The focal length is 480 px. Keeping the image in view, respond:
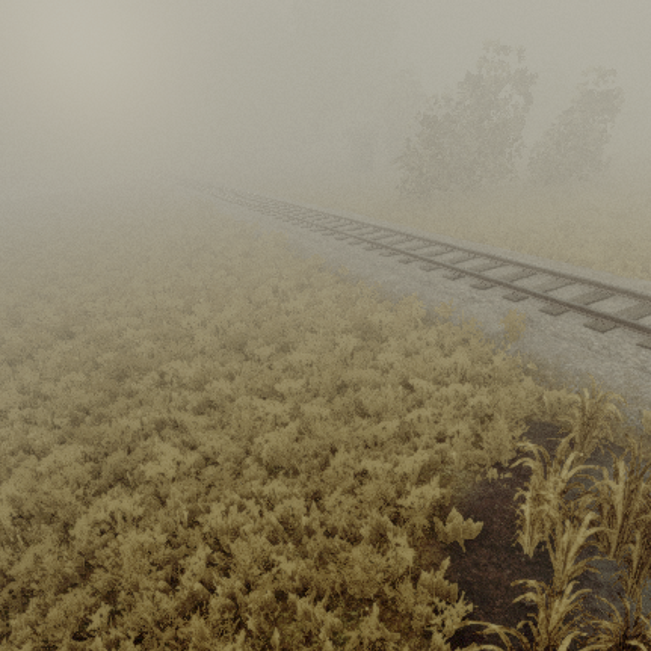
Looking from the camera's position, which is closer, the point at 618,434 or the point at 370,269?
the point at 618,434

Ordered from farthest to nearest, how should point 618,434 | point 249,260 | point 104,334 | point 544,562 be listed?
1. point 249,260
2. point 104,334
3. point 618,434
4. point 544,562

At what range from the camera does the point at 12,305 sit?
60.0 ft

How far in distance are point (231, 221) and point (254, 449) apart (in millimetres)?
21529

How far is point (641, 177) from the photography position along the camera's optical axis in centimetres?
2664

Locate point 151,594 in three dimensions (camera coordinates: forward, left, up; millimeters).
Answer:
(5669, 2114, -3281)

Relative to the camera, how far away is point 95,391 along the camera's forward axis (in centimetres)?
1056

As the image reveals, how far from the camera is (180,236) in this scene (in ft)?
87.7

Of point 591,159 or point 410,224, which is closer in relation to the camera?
point 410,224

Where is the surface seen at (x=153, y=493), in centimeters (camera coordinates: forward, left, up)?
(771, 279, -274)

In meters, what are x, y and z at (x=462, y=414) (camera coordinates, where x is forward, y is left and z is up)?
(8.74, -2.55, -1.67)

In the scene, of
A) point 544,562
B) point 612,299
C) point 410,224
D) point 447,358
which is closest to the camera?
point 544,562

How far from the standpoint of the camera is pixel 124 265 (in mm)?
22331

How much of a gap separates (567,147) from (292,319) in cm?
2264

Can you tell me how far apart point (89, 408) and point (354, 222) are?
51.1 ft

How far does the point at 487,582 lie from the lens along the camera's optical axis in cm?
558

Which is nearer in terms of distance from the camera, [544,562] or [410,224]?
[544,562]

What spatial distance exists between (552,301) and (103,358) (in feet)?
36.3

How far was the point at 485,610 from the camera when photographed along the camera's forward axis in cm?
524
